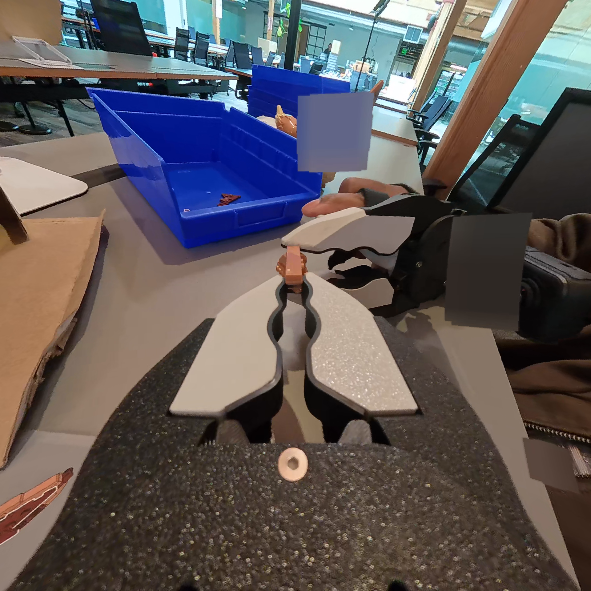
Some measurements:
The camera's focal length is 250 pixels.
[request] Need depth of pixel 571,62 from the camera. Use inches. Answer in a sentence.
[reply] Measured from the camera, pixel 571,62 is 108.2 inches away.
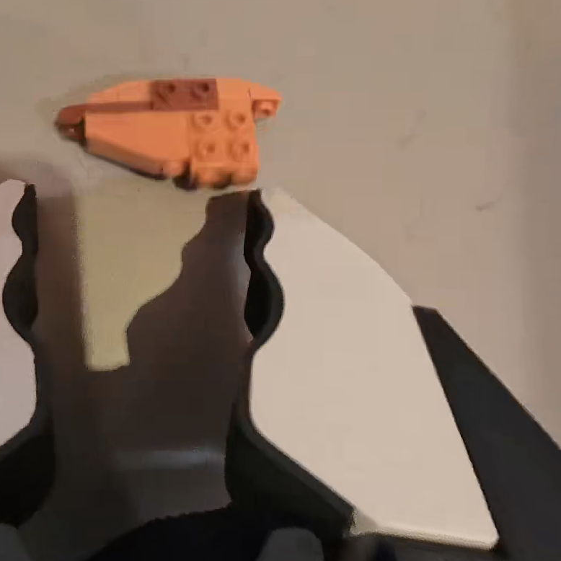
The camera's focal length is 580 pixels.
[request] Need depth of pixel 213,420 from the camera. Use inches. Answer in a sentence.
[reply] Measured from the camera, pixel 213,420 is 5.7 inches away.
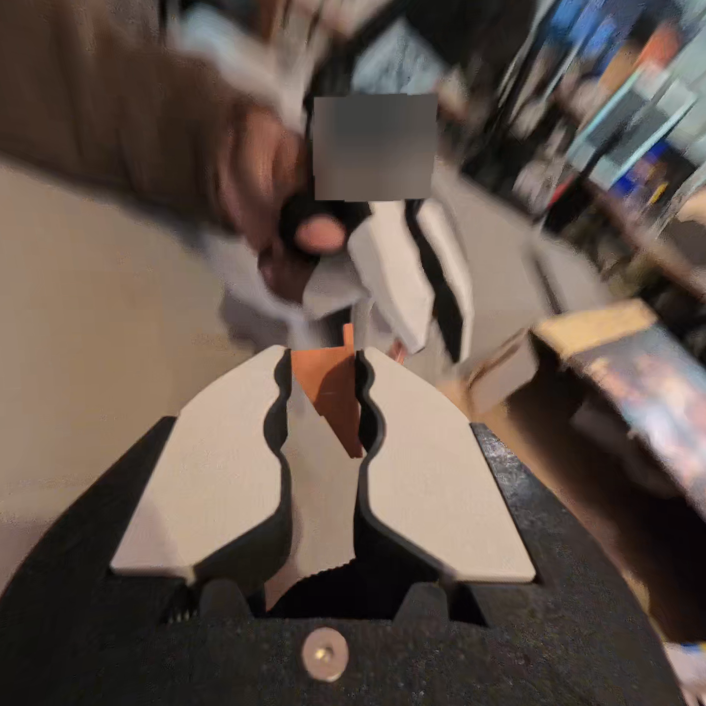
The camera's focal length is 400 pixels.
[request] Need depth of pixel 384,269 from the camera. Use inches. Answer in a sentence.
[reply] Measured from the camera, pixel 384,269 is 6.4 inches away.
